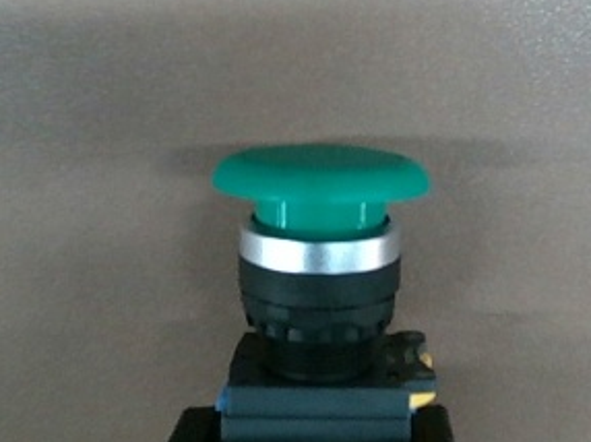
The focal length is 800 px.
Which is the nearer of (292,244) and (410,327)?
(292,244)

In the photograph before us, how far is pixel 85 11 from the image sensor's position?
16.0 centimetres

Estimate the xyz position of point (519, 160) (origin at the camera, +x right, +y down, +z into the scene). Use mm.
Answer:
(46, -12, 159)

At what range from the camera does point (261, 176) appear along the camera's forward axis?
13.1 cm

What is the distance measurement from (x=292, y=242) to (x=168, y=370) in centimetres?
6.1

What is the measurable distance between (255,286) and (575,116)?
0.073m

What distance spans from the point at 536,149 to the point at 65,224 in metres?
0.098

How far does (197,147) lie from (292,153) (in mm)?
32

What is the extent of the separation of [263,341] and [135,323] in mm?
44

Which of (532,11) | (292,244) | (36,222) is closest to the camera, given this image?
(292,244)

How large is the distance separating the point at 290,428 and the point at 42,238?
0.071 metres

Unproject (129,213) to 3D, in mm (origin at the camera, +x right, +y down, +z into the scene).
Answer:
(-34, -2, 170)

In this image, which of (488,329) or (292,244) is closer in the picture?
(292,244)

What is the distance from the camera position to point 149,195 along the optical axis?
168 mm

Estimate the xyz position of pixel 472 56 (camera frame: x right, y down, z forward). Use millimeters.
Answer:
(35, -33, 155)

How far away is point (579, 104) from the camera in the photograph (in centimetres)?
15.5

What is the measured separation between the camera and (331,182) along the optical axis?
127 millimetres

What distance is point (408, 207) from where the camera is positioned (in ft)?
0.537

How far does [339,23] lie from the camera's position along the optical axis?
0.156 m

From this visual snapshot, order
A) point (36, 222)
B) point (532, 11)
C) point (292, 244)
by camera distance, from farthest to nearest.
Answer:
1. point (36, 222)
2. point (532, 11)
3. point (292, 244)

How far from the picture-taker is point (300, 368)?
0.449 feet

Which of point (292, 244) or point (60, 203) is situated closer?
point (292, 244)

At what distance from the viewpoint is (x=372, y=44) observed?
15.6 cm
